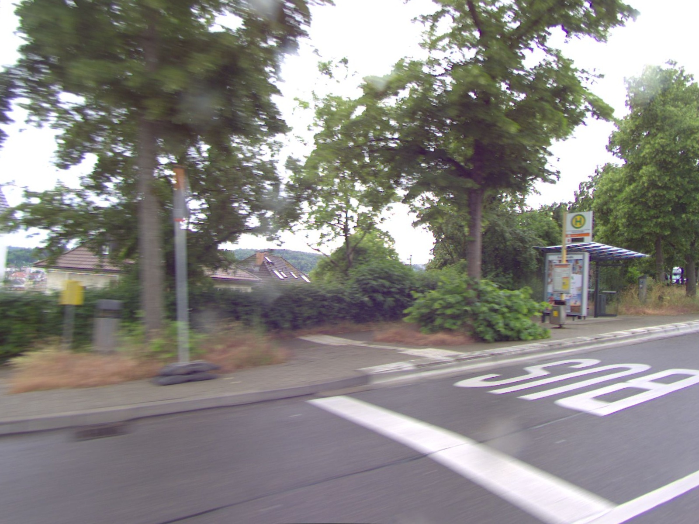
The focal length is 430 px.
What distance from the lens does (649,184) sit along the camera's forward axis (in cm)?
1903

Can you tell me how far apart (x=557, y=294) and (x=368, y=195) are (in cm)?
652

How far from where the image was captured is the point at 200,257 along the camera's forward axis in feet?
43.1

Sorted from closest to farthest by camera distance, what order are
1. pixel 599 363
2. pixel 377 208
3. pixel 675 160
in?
pixel 599 363
pixel 377 208
pixel 675 160

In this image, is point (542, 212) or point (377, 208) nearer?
point (377, 208)

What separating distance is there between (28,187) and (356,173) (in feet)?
29.5

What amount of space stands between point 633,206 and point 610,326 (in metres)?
10.6

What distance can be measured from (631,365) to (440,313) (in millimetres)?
4063

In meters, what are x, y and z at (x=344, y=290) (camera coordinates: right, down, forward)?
(-0.18, 0.87, 13.47)

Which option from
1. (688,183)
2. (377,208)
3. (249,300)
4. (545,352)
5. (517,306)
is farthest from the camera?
(688,183)

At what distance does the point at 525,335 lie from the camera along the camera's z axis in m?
10.2

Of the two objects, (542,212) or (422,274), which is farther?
(542,212)

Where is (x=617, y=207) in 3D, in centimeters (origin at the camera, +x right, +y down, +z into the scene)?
(1226, -241, 2024)

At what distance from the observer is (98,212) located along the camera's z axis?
11350 mm

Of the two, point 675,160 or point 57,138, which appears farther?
point 675,160

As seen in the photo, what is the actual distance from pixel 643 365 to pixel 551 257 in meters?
8.40

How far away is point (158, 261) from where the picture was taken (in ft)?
22.5

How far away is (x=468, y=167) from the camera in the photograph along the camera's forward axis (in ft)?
36.6

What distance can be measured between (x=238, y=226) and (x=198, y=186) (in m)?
1.67

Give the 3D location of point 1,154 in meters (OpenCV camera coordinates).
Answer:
(-6.21, -1.84, 7.42)

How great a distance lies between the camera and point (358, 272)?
14.5 metres

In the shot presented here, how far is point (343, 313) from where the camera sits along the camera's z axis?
1374 cm

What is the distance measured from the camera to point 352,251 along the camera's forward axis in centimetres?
1847
